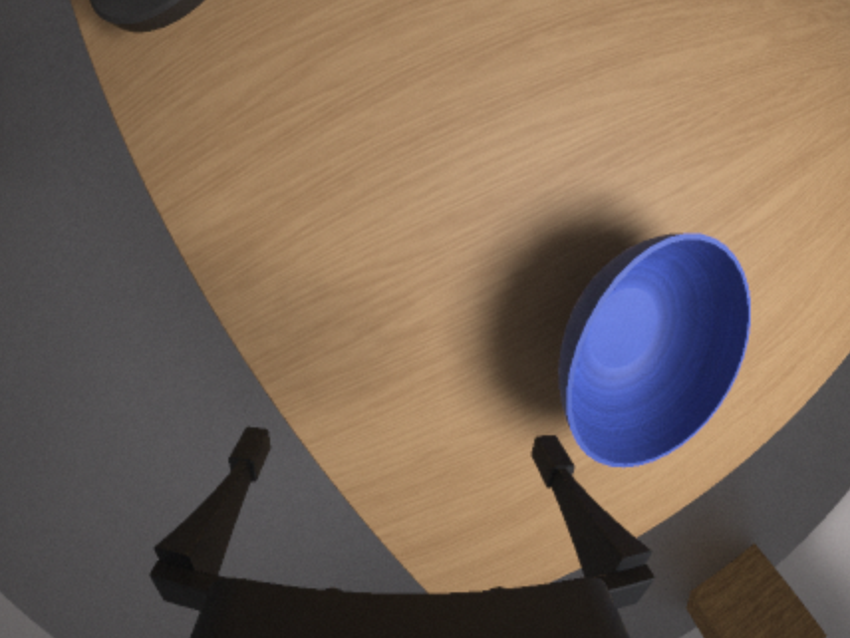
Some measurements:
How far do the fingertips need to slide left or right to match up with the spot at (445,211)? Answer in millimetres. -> 24 millimeters to the right.
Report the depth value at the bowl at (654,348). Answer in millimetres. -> Around 231 millimeters.
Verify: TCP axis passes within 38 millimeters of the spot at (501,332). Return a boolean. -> False
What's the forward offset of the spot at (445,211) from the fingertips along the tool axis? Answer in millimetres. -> Around 93 millimeters.
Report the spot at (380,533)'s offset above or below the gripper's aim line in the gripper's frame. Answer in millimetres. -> 159 millimeters down.
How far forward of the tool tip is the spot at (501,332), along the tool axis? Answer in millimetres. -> Around 97 millimeters.
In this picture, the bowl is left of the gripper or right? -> Right.
